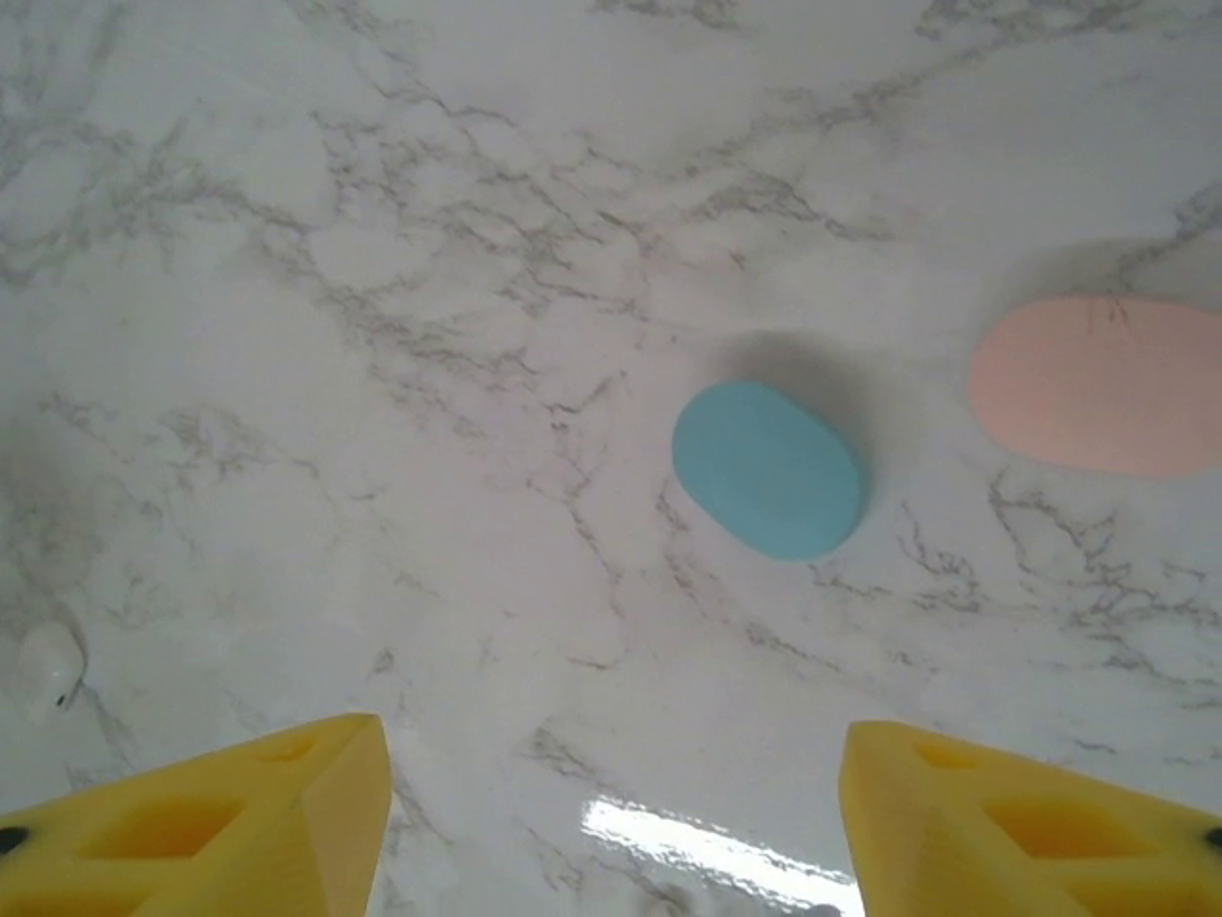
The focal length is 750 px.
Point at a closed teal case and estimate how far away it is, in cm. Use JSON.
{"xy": [768, 469], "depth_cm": 21.1}
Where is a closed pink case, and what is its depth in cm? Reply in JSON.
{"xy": [1098, 383], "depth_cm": 17.1}
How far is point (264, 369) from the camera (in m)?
0.36
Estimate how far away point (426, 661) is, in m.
0.31
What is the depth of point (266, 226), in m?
0.36
